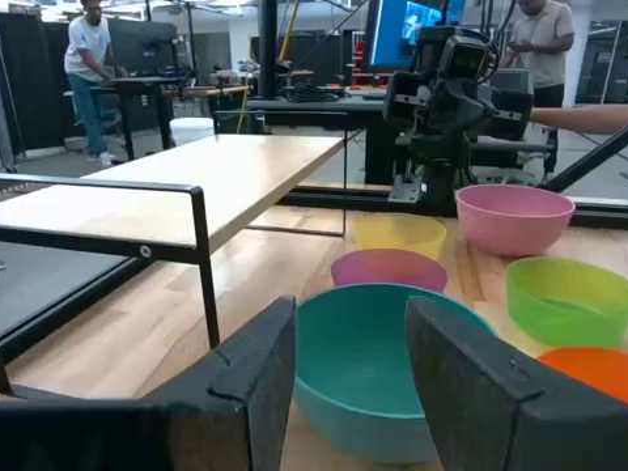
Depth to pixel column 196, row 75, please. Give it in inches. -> 186 in
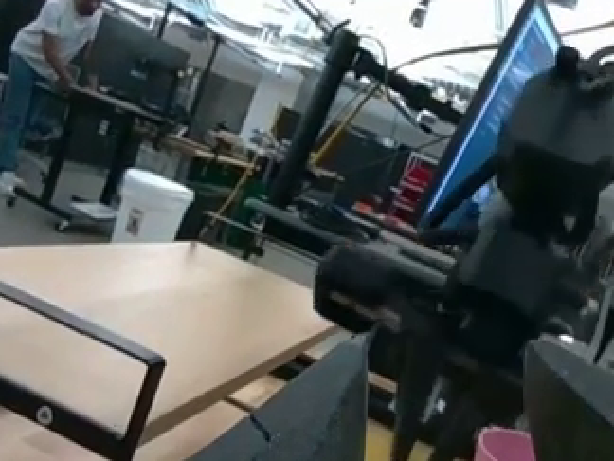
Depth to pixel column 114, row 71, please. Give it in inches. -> 189 in
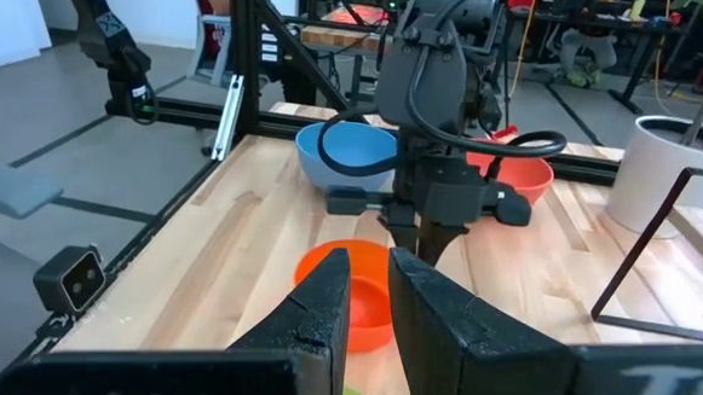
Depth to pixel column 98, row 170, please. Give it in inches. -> 82 in
